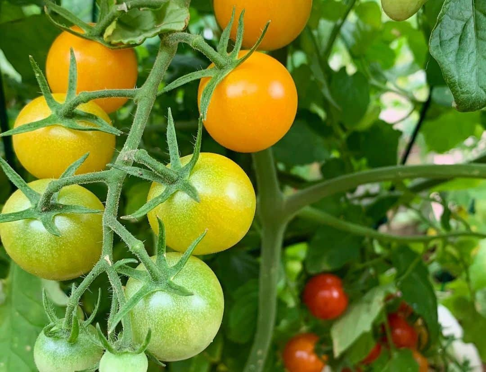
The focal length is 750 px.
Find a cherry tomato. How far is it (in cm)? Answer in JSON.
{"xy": [180, 312], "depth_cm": 20.1}
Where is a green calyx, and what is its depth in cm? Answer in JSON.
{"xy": [154, 275], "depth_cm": 19.2}
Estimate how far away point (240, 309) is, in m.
0.390
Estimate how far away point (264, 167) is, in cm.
32.2
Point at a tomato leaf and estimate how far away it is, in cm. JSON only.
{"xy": [359, 318], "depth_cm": 40.0}
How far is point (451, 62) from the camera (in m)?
0.223
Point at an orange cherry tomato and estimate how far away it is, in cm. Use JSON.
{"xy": [251, 105], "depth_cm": 22.1}
